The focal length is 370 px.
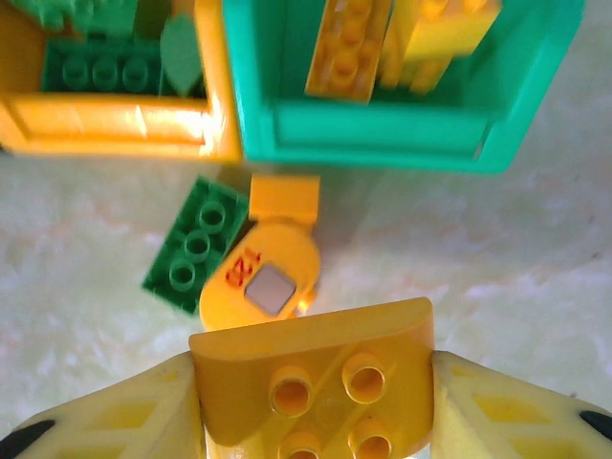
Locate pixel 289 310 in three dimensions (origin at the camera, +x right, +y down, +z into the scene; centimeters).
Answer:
(-0.9, 3.6, 16.8)

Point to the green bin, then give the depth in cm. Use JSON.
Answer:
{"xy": [382, 129], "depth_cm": 16.1}

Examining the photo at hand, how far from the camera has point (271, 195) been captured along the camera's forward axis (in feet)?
0.57

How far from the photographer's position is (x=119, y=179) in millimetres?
212

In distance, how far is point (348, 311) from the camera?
0.287ft

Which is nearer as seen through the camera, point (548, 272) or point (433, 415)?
point (433, 415)

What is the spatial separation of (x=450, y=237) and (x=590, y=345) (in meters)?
0.09

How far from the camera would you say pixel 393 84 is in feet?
0.62

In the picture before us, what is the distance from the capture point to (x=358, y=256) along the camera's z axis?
7.82 inches

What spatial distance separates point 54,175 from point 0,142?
0.04 metres

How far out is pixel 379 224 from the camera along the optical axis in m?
0.20

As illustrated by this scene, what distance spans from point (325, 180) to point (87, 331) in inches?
6.20

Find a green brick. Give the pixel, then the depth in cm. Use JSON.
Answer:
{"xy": [196, 247], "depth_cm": 18.7}

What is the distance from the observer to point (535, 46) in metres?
0.13

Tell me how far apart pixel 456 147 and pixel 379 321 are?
110mm

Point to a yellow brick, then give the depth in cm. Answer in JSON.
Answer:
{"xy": [316, 363], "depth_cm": 7.8}

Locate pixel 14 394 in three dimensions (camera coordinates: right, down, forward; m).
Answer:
(-0.165, 0.092, 0.207)

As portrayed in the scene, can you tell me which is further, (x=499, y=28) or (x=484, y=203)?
(x=484, y=203)

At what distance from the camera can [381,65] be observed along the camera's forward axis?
0.18 metres

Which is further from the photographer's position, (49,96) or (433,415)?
(49,96)
